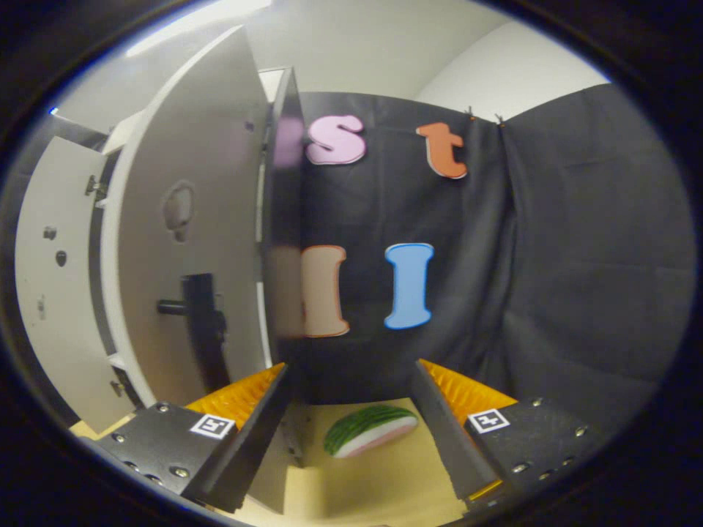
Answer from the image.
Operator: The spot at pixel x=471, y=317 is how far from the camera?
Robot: 75.2cm.
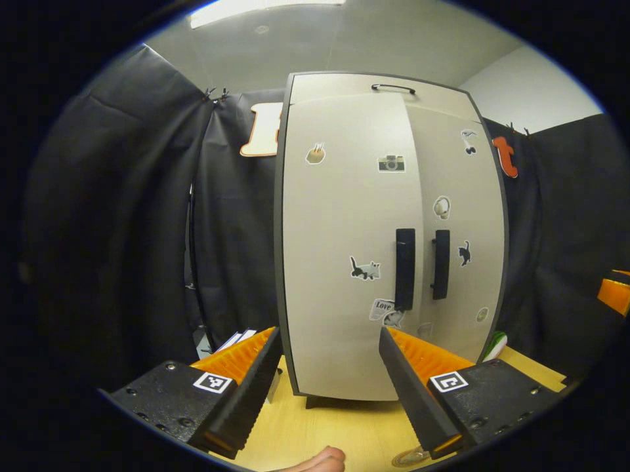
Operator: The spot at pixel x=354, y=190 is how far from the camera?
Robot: 35.2cm.
